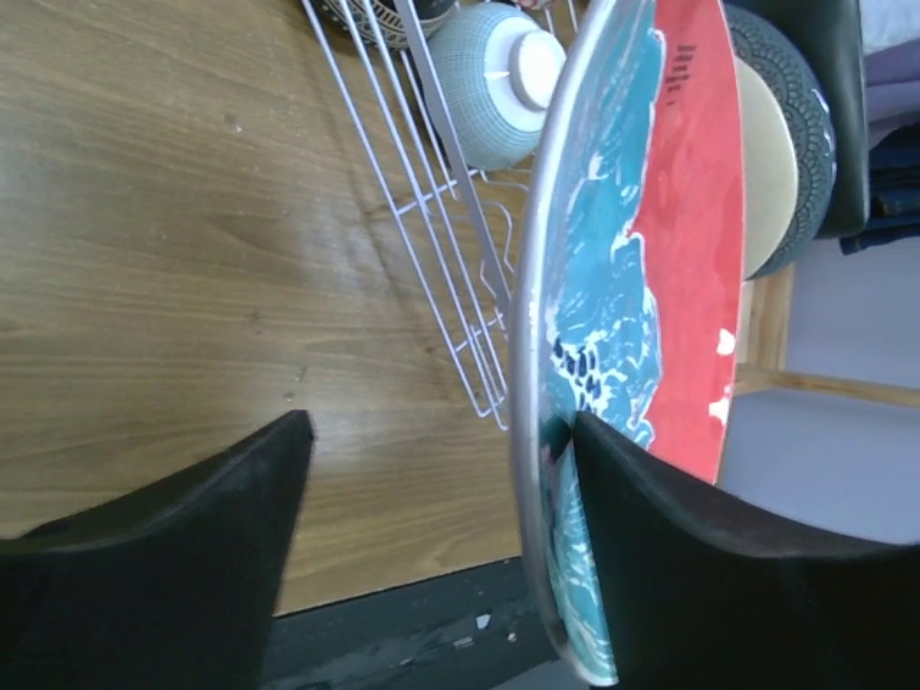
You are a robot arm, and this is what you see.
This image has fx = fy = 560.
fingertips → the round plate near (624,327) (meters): 0.075
